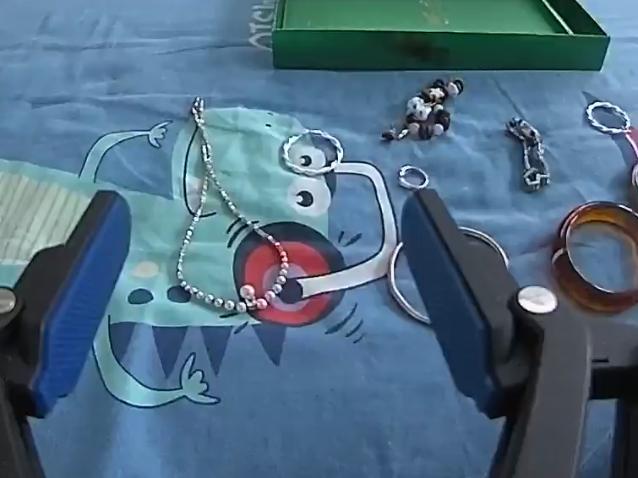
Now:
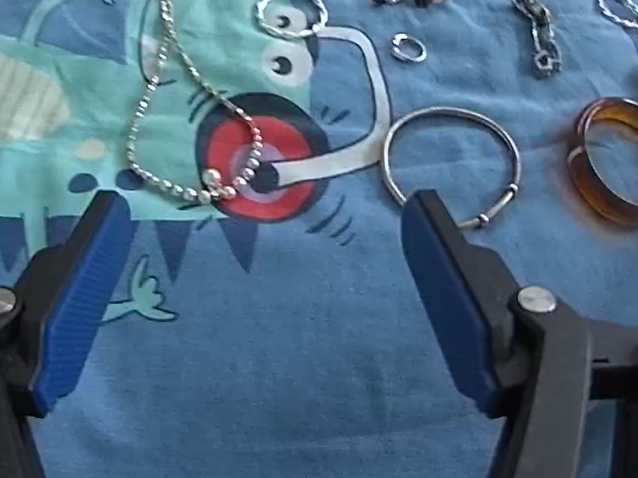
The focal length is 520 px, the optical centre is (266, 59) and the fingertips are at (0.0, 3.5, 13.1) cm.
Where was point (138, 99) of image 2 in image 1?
[184, 229]
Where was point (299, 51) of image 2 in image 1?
[319, 186]
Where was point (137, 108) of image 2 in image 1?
[184, 236]
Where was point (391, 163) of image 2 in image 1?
[396, 275]
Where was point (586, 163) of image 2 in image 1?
[567, 263]
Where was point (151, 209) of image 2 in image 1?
[197, 316]
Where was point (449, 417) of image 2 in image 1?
out of view
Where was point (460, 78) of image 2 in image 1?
[459, 200]
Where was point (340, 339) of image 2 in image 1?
[354, 418]
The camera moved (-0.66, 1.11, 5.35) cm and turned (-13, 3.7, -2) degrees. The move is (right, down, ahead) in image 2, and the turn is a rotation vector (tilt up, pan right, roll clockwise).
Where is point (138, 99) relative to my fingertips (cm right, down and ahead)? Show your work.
Match in image 1: (184, 229)
Lens distortion: too large to triangulate
Estimated depth ≈ 25.5 cm
Right of the camera ≈ -6.5 cm
Down from the camera ≈ 2.0 cm
Offset = (right, down, depth) − fingertips = (-6.5, 2.0, 25.5) − (0.0, 3.5, 13.1) = (-6.5, -1.5, 12.4) cm
Between the fingers? no
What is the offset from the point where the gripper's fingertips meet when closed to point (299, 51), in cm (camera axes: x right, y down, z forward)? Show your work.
Match in image 1: (319, 186)
Lens distortion: too large to triangulate
Estimated depth ≈ 27.7 cm
Right of the camera = (x − centre x) × depth ÷ focal length = (299 − 266) × 27.7 ÷ 520 = 1.8 cm
Down from the camera = (y − centre y) × depth ÷ focal length = (51 − 59) × 27.7 ÷ 520 = -0.4 cm
Offset = (right, down, depth) − fingertips = (1.8, -0.4, 27.7) − (0.0, 3.5, 13.1) = (1.8, -3.9, 14.6) cm
Between the fingers? no
